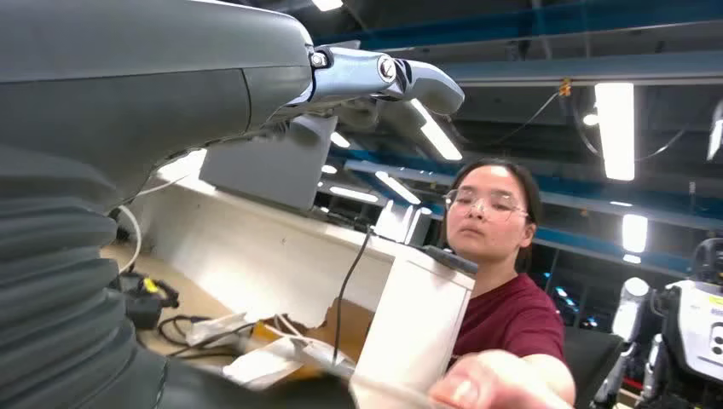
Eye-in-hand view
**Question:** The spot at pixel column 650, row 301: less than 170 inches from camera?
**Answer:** yes

